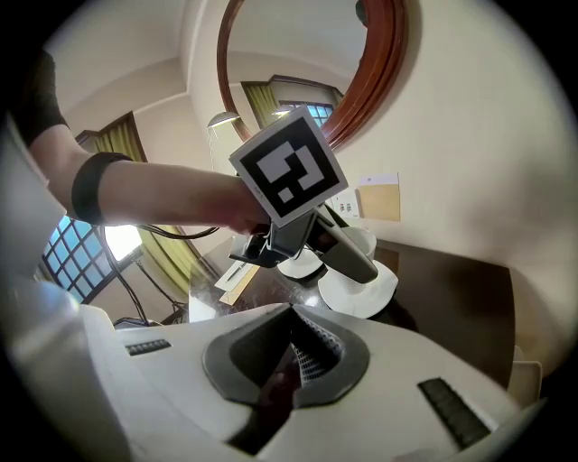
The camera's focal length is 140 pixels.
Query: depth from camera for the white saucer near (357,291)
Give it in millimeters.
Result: 227 millimeters.
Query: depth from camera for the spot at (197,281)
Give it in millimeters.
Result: 514 millimeters.
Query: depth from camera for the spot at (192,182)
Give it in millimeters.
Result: 106 millimeters.
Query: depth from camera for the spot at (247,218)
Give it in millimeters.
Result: 137 millimeters.
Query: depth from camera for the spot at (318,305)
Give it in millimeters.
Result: 252 millimeters.
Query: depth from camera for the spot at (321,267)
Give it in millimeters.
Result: 337 millimeters.
